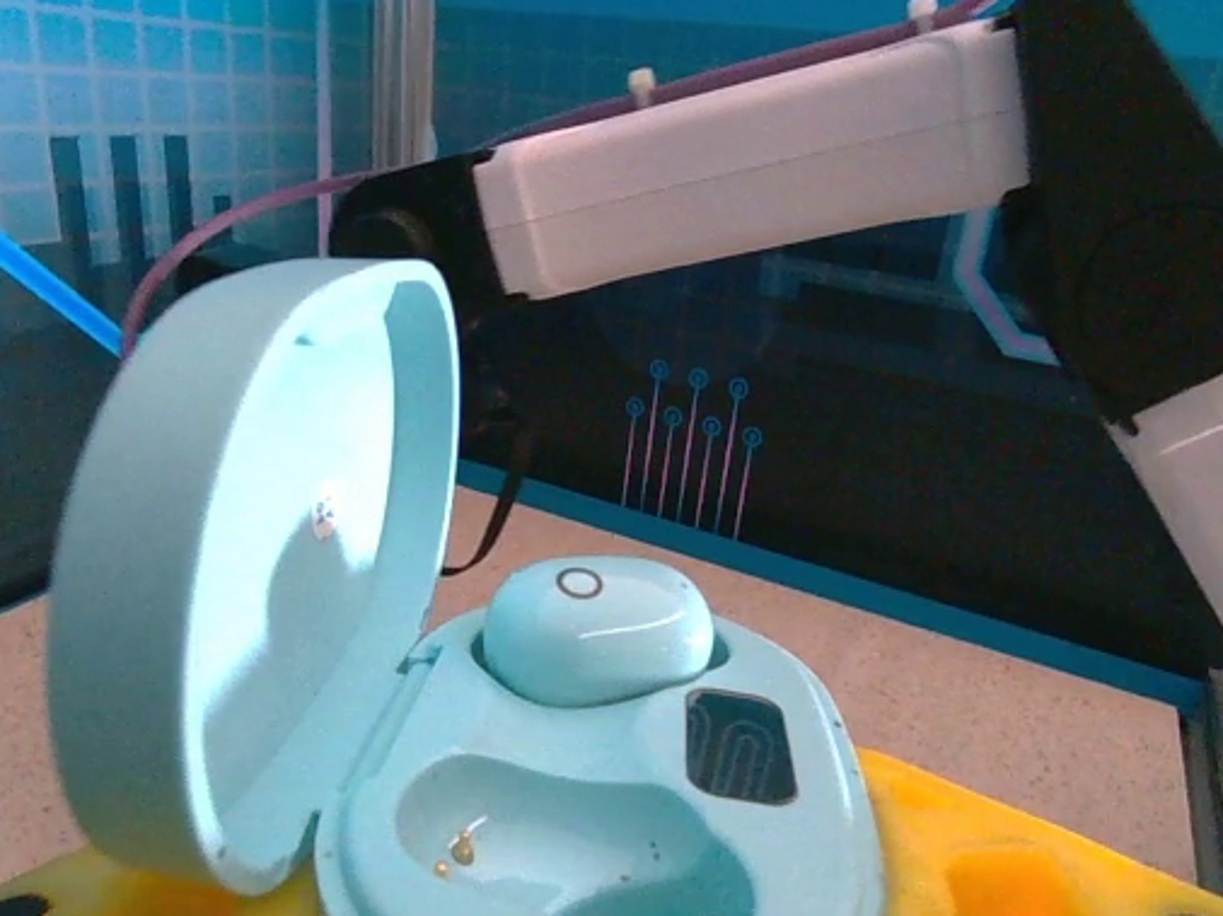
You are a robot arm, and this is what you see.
If you stood behind the lens, would the seated earbud @ 581,632 be on your right compared to the lid @ 247,559? yes
Looking from the camera, should the label 'the lid @ 247,559 is on the right of the seated earbud @ 581,632' be rejected? yes
